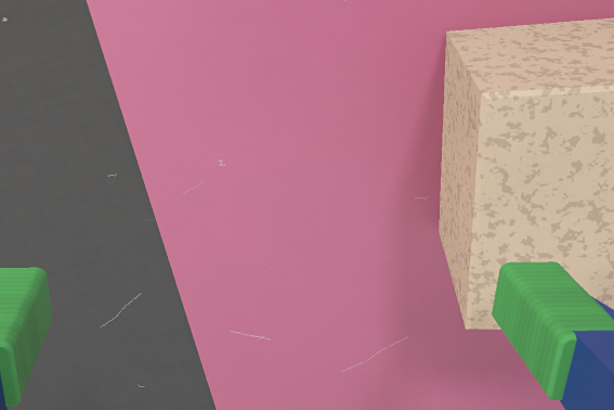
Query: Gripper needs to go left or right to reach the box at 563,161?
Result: Right.
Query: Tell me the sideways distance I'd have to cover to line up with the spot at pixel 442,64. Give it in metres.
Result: Right: 0.044 m.
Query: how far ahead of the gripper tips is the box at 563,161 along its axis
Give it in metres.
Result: 0.013 m.
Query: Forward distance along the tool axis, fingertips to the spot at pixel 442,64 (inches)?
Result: 2.1 in.
